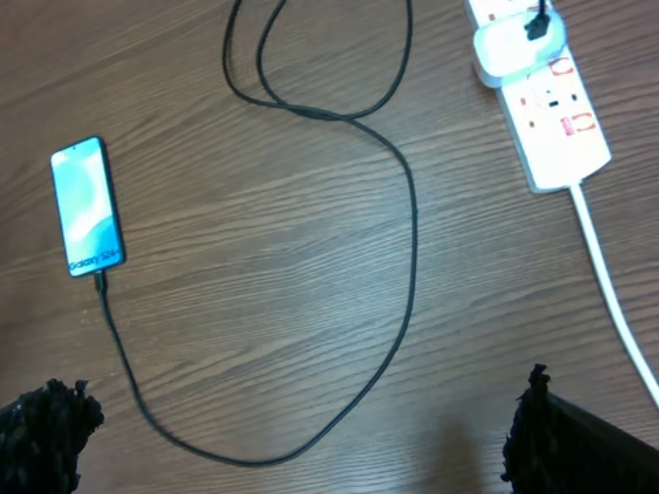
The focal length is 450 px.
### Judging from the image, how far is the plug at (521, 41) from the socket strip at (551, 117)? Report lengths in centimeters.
7

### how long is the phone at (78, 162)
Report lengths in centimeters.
16

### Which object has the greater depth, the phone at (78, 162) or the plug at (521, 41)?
phone

